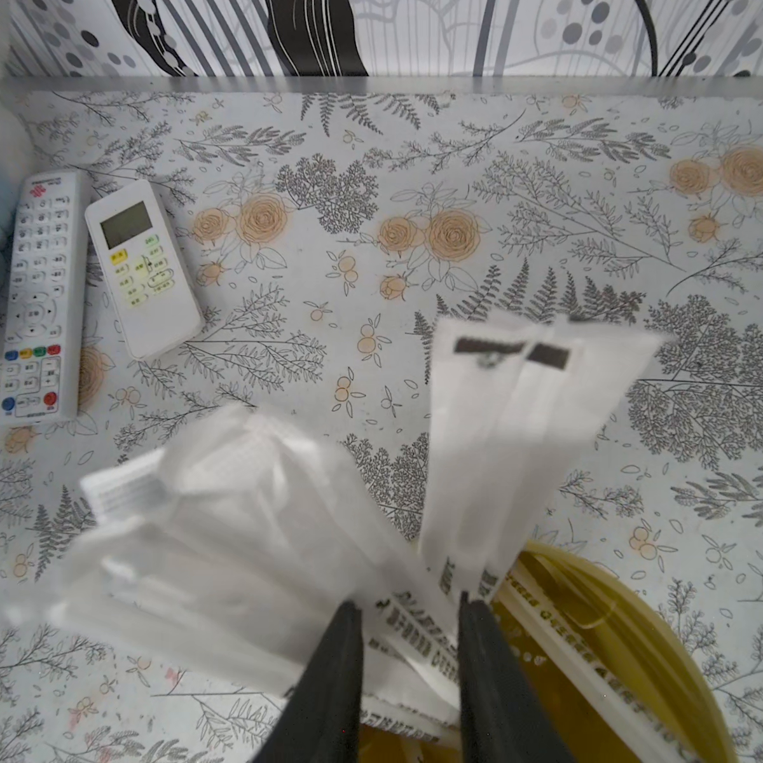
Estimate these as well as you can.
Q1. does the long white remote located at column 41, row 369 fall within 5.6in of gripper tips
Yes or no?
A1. No

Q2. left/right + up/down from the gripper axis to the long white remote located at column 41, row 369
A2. Left 10.1in, down 1.4in

